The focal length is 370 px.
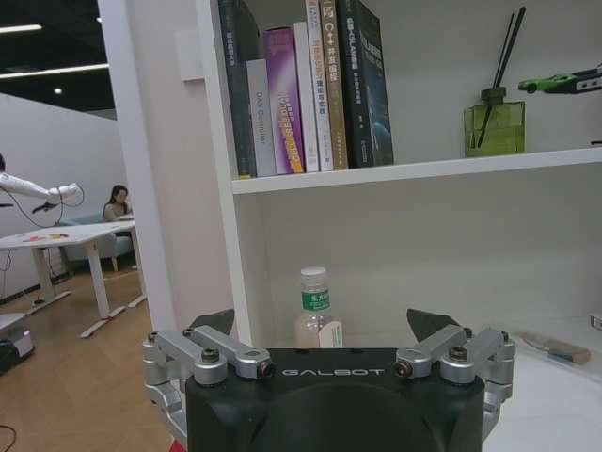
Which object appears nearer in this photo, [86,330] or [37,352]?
[37,352]

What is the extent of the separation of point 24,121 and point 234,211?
468.9 cm

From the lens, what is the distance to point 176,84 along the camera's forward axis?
69.9 centimetres

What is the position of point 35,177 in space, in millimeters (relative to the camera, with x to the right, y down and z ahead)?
(-2685, -548, 3701)

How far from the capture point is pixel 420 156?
2.295ft

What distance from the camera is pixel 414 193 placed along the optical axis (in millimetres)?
714

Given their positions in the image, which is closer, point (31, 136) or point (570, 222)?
point (570, 222)

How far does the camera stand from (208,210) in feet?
2.425

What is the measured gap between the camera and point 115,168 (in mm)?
5325

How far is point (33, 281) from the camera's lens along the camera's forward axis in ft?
13.162

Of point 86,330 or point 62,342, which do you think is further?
point 86,330

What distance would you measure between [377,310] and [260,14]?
601mm

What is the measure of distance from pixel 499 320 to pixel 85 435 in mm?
1828

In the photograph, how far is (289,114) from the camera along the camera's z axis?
1.741ft

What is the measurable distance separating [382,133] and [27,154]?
15.066 feet

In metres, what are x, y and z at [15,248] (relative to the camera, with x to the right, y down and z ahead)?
(-2.051, 0.114, 2.634)

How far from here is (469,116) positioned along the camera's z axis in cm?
66.3
